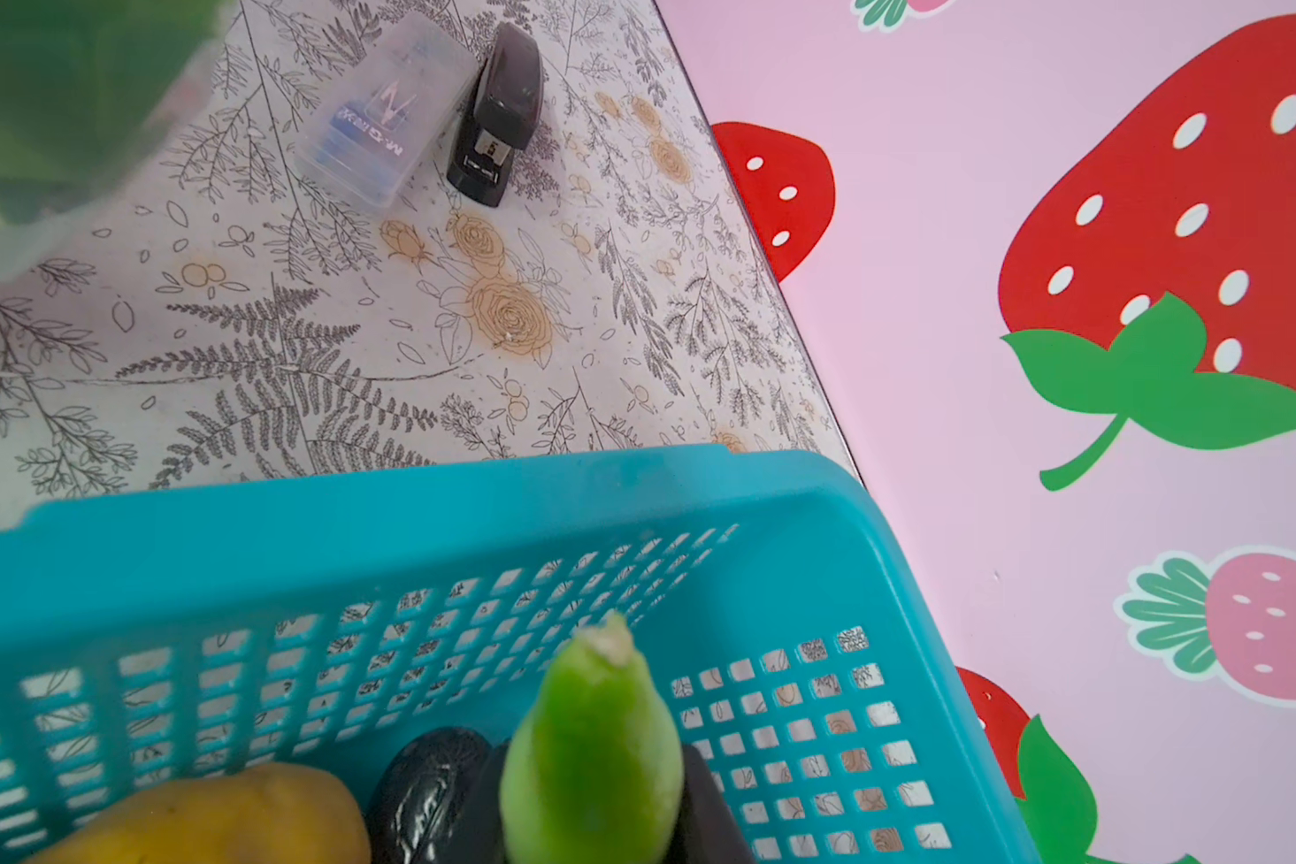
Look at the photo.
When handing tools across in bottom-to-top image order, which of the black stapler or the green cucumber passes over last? The black stapler
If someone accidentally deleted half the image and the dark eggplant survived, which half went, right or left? Right
